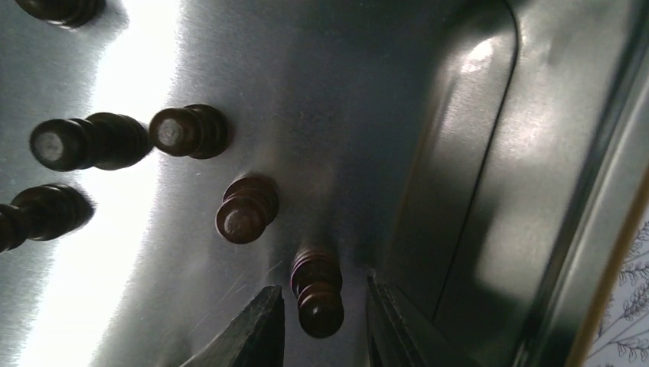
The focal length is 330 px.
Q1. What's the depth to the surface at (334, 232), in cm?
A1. 10.5 centimeters

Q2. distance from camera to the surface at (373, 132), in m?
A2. 0.101 meters

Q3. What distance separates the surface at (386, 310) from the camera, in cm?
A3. 7.2 centimeters

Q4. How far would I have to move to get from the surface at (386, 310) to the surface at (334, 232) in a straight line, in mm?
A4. 37 millimeters

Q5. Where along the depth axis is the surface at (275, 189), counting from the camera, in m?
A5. 0.101 meters

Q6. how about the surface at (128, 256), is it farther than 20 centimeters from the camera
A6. No

